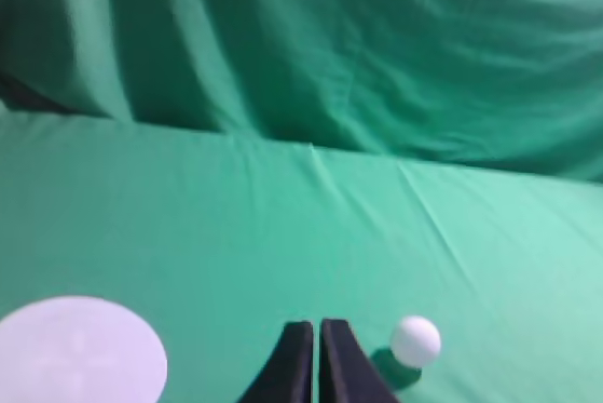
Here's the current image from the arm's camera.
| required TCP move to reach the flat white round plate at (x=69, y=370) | Left 16.1 cm, down 14.4 cm, forward 18.9 cm. |
